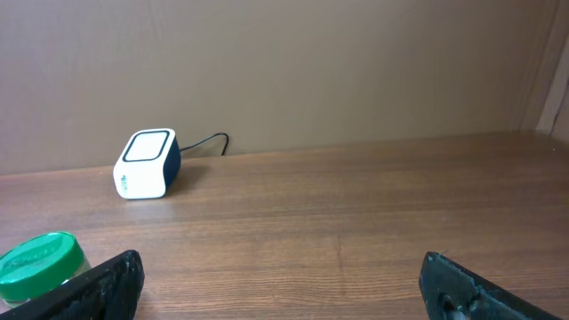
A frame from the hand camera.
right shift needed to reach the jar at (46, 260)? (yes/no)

no

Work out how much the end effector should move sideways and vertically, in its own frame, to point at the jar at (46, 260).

Move the gripper 0.210 m to the left and 0.117 m down.

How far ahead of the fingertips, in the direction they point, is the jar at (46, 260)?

It's 0.121 m.

